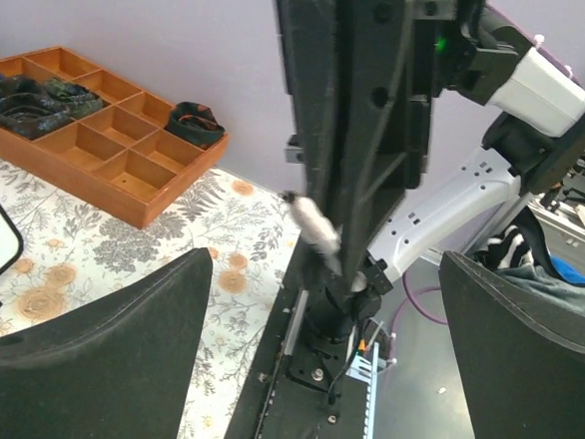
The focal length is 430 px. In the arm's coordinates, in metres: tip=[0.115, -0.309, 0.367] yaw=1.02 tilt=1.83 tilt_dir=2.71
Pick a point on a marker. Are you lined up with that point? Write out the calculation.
Marker: at (312, 225)
Going straight down, the gripper lands: below the image
Gap right in the image: about -0.007 m
Gap up in the image: about 0.012 m
Image right, in the arm's axes = (cos(yaw), sin(yaw)) = (cos(1.02), sin(1.02)) = (0.523, 0.852)
Image up, in the arm's axes = (-sin(yaw), cos(yaw)) = (-0.852, 0.523)
Move = gap right * image right + gap up * image up = -0.007 * (0.523, 0.852) + 0.012 * (-0.852, 0.523) = (-0.014, 0.000) m
Goal = tip + move = (0.115, -0.309) + (-0.014, 0.000) = (0.101, -0.309) m
Distance to move = sqrt((-0.014)^2 + 0.000^2) = 0.014 m
Lined up (within 0.02 m)? 0.014 < 0.02, so yes
